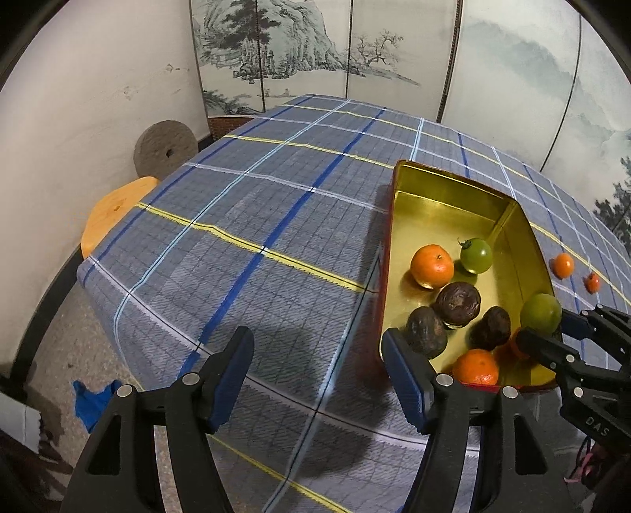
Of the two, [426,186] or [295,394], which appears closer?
[295,394]

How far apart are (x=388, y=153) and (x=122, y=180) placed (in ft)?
4.809

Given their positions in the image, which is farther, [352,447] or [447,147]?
[447,147]

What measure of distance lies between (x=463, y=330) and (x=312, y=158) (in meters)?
0.301

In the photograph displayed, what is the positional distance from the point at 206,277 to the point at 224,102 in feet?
5.089

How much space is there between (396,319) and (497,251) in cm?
17.2

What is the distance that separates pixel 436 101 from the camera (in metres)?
0.678

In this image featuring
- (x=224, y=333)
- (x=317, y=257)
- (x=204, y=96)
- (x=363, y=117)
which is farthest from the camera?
(x=204, y=96)

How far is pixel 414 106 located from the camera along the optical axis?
0.764m

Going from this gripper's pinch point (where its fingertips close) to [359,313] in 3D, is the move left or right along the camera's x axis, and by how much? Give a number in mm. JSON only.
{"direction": "right", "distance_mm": 35}

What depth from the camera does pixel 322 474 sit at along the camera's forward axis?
11.7 cm

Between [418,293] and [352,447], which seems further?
[418,293]

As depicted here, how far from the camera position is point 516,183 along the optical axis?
35.2 centimetres

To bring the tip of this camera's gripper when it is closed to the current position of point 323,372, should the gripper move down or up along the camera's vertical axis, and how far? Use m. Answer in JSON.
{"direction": "down", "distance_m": 0.041}

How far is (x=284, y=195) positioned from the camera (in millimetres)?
281

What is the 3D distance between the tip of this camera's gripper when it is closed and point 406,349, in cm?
5.3

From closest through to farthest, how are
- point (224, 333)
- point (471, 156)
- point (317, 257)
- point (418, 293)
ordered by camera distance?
point (224, 333), point (418, 293), point (317, 257), point (471, 156)

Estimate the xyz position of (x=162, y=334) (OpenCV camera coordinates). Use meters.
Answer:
(-0.133, 0.058, 0.174)

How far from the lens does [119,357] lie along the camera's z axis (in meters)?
0.156

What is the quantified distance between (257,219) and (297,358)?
6.10 inches

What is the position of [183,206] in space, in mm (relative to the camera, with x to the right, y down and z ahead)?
(-172, -78, 272)

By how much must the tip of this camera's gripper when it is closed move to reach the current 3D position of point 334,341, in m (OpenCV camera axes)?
(0.014, 0.021, 0.047)

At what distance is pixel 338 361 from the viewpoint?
169 millimetres

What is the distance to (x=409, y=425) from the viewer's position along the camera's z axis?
0.137 meters

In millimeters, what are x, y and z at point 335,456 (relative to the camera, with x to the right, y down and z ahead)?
(12, 126, 125)

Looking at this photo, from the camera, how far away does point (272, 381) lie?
15.9 centimetres

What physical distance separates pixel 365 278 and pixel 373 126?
1.246 feet
